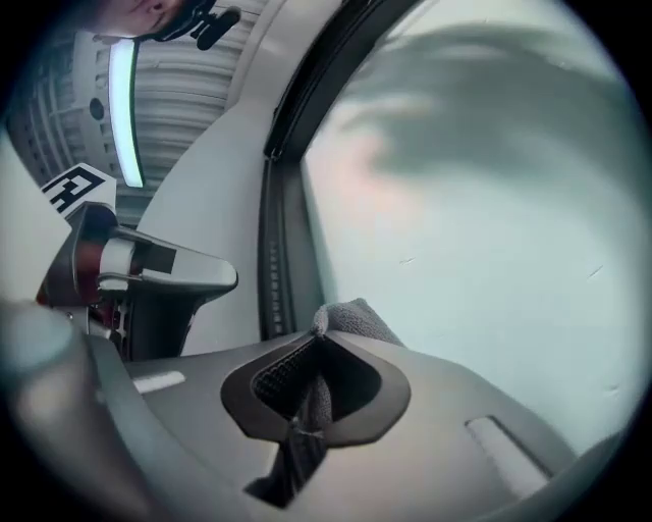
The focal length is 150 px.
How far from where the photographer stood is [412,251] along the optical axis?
0.449 feet

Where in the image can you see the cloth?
(351, 317)

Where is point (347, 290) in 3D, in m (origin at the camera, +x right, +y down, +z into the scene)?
(0.031, 0.045, 0.212)

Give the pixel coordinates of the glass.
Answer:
(490,184)

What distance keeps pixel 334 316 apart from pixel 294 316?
12.3cm

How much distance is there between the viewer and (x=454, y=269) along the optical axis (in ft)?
0.337

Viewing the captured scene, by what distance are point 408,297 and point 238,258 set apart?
31.9 centimetres

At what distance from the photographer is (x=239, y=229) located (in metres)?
0.341

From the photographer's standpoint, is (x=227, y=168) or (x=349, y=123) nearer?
(x=349, y=123)

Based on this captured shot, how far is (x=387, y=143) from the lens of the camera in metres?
0.160

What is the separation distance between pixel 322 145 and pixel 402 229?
29.5 centimetres

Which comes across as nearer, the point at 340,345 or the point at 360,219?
the point at 340,345

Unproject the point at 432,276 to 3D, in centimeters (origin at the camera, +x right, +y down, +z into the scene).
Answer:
(9.4, 1.7, 11.9)

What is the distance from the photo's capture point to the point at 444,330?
0.341 feet

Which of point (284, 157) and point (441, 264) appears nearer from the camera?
point (441, 264)

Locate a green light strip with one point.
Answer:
(125,111)

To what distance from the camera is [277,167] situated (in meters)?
0.369

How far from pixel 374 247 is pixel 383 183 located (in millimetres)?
78

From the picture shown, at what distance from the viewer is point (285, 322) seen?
0.693ft

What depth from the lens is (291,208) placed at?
1.054 feet
